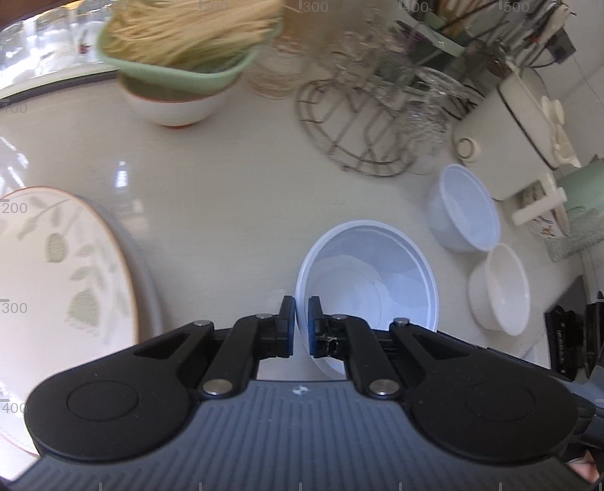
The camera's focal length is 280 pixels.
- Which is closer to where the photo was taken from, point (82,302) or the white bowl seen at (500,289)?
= point (82,302)
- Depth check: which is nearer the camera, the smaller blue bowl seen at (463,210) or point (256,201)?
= point (256,201)
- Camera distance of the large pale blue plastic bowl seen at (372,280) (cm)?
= 21.7
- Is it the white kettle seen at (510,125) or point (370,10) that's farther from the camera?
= white kettle seen at (510,125)
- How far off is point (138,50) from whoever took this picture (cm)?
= 15.8
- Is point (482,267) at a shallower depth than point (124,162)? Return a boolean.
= False
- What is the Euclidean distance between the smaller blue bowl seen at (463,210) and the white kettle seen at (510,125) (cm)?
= 15.5
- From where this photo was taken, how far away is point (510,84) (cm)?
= 29.6
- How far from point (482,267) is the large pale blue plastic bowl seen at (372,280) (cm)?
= 17.3
